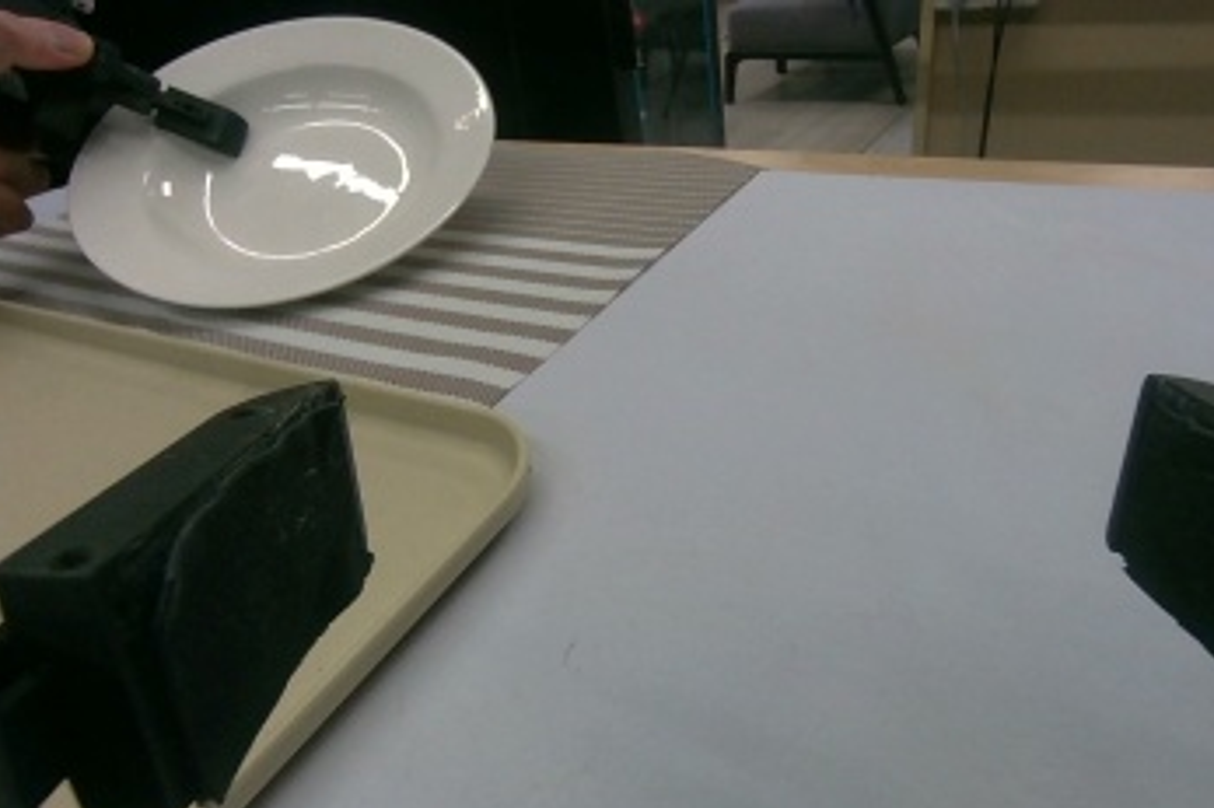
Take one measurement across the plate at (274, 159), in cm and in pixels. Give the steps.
Real size ~ 21.6 cm
Edges: (75, 230), (487, 93)
Size in pixels = sqrt((487 - 75)**2 + (230 - 93)**2) = 434 px
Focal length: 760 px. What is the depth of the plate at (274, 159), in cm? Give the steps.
Distance from the camera = focal length * real size / size in pixels = 760 * 21.6 / 434 = 37.8 cm
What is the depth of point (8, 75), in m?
0.36
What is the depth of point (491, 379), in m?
0.28
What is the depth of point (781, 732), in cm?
15.6
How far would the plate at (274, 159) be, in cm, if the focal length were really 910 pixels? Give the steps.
Distance from the camera = focal length * real size / size in pixels = 910 * 21.6 / 434 = 45.3 cm
